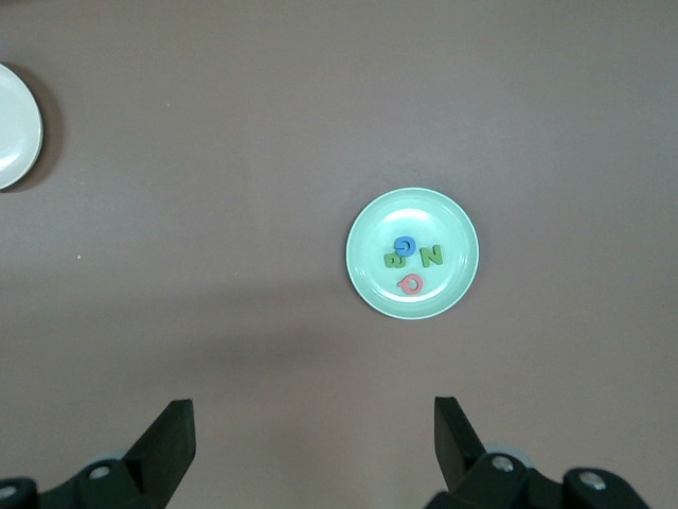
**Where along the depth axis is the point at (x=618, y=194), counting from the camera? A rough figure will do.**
25 in.

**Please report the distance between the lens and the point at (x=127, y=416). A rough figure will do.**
27 in.

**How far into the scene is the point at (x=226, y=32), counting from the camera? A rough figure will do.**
24 in.

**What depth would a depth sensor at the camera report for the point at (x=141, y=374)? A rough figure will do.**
26 in.

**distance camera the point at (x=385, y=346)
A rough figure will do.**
26 in.

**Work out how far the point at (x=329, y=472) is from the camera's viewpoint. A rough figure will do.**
26 in.

